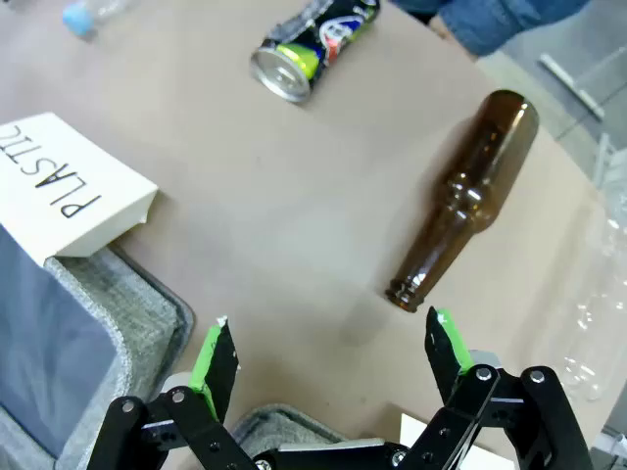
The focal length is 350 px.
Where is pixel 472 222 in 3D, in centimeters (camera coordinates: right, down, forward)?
(11.1, -1.4, 23.3)

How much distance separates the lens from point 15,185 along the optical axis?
0.483ft

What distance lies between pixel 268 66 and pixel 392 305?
19.6 centimetres

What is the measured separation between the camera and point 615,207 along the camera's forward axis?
278 mm

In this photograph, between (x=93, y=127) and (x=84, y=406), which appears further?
(x=93, y=127)

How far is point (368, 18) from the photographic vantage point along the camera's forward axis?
0.780 feet

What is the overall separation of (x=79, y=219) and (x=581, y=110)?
1924 mm

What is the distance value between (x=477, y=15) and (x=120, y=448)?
46.9 centimetres

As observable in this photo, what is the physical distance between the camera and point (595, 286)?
28.0 cm

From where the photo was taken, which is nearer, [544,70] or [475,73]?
[475,73]

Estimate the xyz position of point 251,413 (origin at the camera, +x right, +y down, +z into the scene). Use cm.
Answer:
(-4.5, 12.2, 23.3)

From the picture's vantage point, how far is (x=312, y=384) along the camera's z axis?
0.800 ft

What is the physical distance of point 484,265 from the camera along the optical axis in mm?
267

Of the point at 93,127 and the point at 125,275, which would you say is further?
the point at 93,127

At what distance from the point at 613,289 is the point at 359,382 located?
29.4cm

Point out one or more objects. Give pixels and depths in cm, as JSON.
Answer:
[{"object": "dark can", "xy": [312, 44], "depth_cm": 22.3}]

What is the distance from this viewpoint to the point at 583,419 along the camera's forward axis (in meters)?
0.267

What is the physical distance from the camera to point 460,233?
234 millimetres
